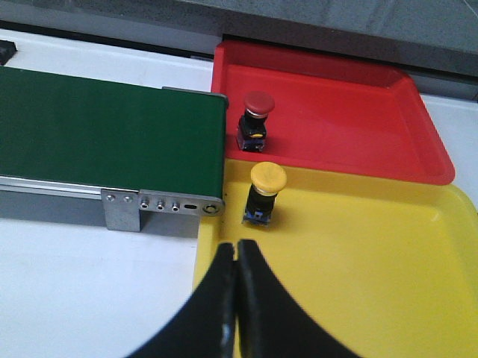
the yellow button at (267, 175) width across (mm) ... 35
